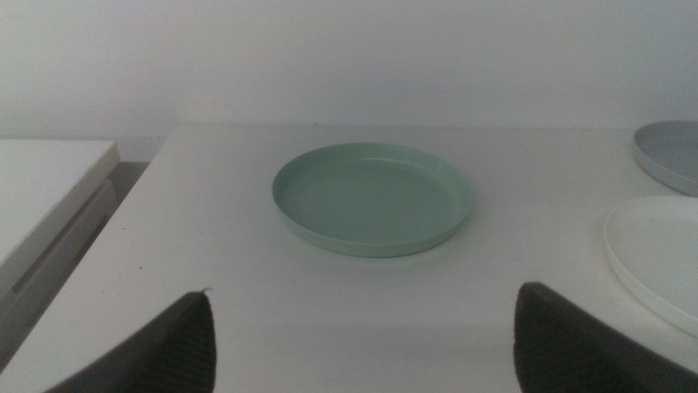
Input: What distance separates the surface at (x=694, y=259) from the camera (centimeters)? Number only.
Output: 40.4
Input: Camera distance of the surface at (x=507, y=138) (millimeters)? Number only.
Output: 618
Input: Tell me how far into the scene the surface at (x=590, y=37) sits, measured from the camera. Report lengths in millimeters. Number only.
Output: 587
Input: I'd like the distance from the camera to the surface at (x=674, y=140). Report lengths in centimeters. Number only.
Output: 61.5
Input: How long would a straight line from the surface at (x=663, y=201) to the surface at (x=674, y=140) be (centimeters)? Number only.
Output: 19.6
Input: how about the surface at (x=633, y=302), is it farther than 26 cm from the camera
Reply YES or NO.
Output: YES.
